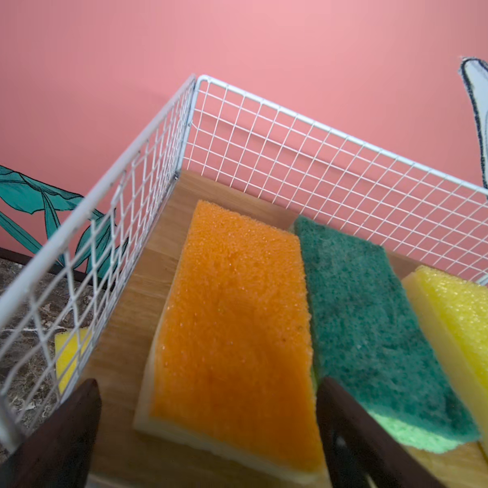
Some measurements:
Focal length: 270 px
* **fingertips to the orange sponge seen at x=236, y=337 along approach axis:** 2.0 cm
* **the orange sponge seen at x=236, y=337 height off gripper centerline, wrist view:** up 0.3 cm
* **the orange sponge seen at x=236, y=337 left-right relation to gripper:** right
